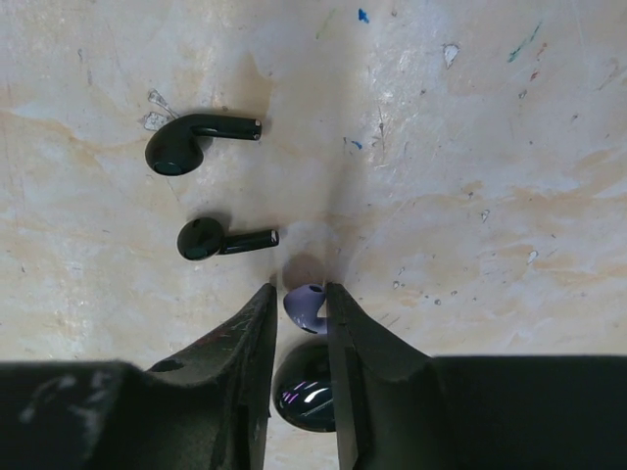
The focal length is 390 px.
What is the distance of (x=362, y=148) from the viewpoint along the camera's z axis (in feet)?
0.386

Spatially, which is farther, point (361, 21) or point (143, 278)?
point (143, 278)

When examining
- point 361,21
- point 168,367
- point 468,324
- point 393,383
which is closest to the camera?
point 393,383

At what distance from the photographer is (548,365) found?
35 mm

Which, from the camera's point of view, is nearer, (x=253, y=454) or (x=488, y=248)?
(x=253, y=454)

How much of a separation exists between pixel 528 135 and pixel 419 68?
42 millimetres

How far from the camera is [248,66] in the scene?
0.338 feet

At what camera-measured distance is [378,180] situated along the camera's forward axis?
12.4 cm

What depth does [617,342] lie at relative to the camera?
17.7cm

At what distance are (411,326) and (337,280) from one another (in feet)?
0.141

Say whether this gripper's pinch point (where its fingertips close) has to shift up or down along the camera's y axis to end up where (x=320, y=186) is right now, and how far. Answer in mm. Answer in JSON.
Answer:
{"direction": "up", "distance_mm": 37}

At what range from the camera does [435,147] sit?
11.8 centimetres

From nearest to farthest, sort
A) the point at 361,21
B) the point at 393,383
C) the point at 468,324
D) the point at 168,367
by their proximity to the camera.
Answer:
1. the point at 393,383
2. the point at 168,367
3. the point at 361,21
4. the point at 468,324

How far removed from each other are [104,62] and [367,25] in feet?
0.230

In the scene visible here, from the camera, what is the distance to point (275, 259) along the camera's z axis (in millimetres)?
142

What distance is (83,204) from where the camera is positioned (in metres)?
0.125

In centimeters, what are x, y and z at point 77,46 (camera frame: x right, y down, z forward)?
(-6.1, -5.0, 9.9)

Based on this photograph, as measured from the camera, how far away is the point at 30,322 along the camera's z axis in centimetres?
15.6

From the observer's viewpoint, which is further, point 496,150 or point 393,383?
point 496,150

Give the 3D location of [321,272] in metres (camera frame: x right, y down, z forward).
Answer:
(0.003, 0.013, 0.146)

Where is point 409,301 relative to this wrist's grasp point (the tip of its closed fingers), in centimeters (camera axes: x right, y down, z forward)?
(4.3, 0.5, 0.7)

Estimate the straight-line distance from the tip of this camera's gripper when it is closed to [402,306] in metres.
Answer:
0.042

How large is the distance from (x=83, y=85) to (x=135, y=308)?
0.283ft

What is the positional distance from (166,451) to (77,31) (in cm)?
10.5

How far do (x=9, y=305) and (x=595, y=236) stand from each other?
226 millimetres

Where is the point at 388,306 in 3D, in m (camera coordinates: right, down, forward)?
(0.031, 0.028, 0.157)

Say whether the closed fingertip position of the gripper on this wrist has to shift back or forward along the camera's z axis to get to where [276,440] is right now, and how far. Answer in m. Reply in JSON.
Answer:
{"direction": "forward", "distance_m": 0.068}
